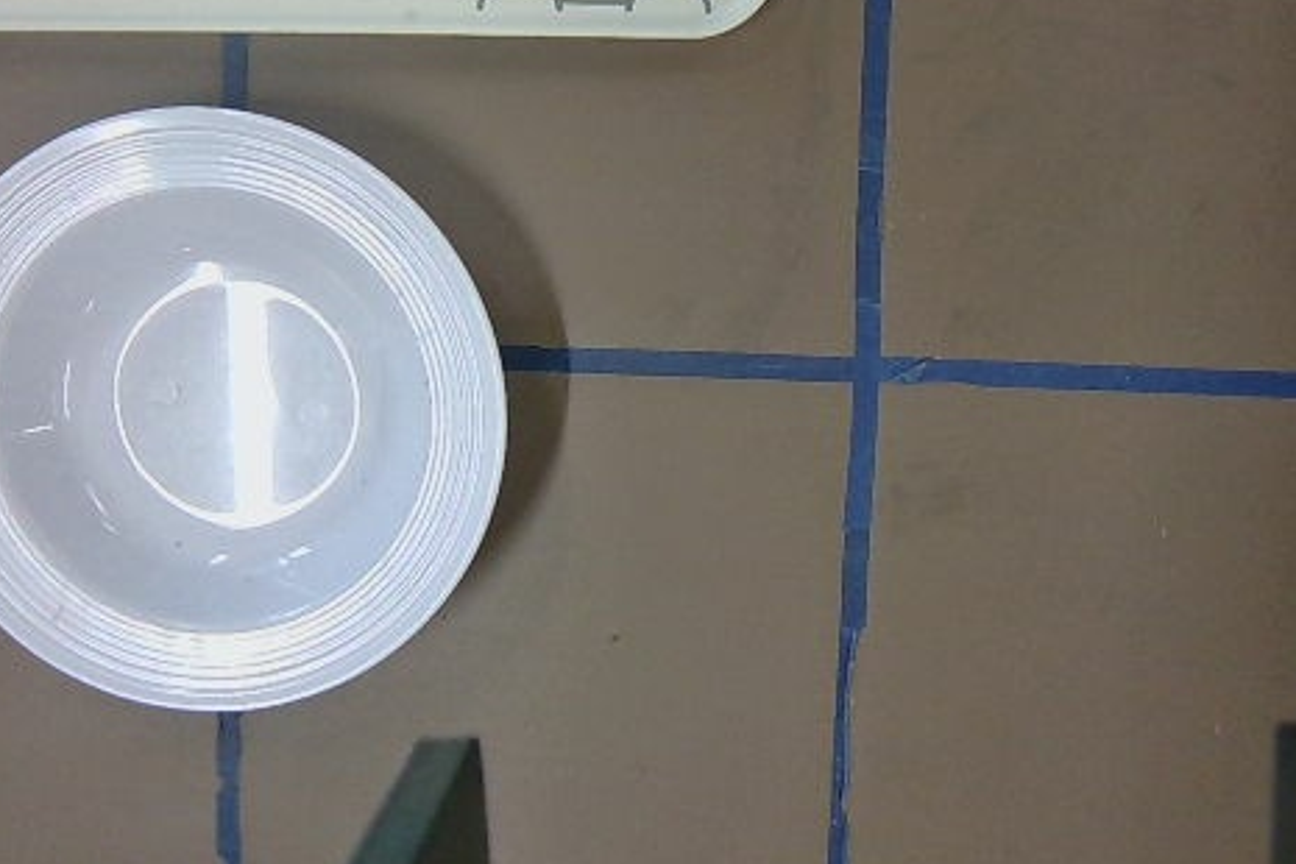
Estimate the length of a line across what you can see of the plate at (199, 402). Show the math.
Physical size ≈ 22.2 cm
Edges: (202, 110), (202, 712)
Apparent size = 712 − 110 = 602 px
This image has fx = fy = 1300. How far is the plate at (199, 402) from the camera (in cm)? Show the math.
Depth = focal length × physical size / apparent size = 1300 × 22.2 / 602 = 47.9 cm
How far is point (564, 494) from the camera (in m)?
0.505
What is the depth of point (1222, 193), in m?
0.490
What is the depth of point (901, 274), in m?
0.495
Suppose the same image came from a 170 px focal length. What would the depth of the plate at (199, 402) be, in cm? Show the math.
Depth = focal length × physical size / apparent size = 170 × 22.2 / 602 = 6.3 cm
